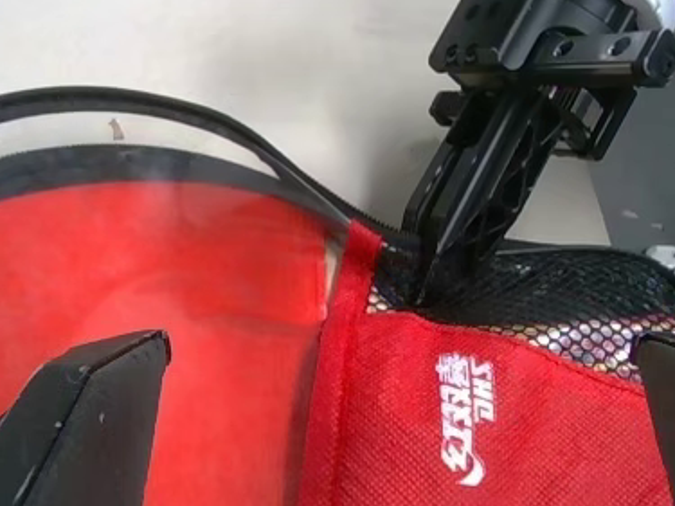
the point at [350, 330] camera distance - 20.8 cm
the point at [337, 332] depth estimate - 20.8 cm
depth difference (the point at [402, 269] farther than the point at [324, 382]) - 3.2 cm
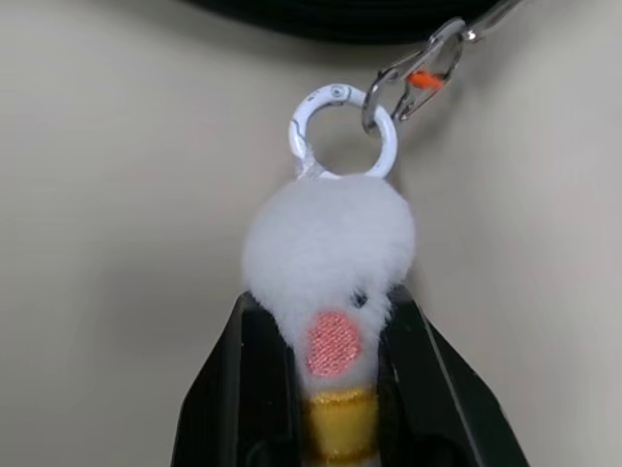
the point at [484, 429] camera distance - 6.2 cm
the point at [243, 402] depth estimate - 6.1 cm
